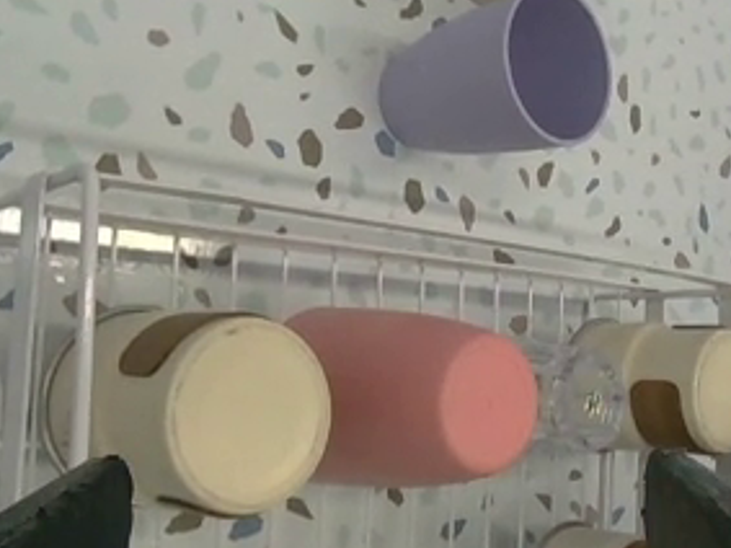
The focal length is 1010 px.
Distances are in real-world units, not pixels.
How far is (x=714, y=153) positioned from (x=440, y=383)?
0.471m

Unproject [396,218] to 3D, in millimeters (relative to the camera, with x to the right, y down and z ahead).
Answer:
(17, -30, 545)

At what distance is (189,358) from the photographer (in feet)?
1.054

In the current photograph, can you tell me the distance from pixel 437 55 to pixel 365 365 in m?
0.183

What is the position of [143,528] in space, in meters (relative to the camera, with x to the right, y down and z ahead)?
(-0.096, 0.111, 0.444)

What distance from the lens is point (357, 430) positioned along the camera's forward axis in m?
0.384

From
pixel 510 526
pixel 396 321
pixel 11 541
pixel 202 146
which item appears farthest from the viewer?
pixel 510 526

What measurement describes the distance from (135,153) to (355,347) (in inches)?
5.53

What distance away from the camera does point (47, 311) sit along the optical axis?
426mm

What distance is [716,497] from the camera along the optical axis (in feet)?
0.381

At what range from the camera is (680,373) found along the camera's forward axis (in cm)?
49.8

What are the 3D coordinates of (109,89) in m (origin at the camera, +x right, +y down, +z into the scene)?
(-0.110, -0.080, 0.448)

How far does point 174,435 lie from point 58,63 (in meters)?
0.196

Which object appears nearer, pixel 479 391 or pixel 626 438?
pixel 479 391

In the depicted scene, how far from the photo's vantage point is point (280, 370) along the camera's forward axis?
1.109 feet

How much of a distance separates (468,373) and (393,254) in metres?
0.155

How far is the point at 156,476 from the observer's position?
0.327m

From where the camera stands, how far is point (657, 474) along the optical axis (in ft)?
0.443

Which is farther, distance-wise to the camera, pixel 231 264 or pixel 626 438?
pixel 626 438

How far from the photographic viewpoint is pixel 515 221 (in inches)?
23.75

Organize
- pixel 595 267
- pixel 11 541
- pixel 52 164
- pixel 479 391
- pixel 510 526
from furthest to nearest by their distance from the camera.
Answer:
1. pixel 595 267
2. pixel 510 526
3. pixel 52 164
4. pixel 479 391
5. pixel 11 541

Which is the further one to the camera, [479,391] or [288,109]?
[288,109]

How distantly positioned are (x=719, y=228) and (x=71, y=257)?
0.499 meters
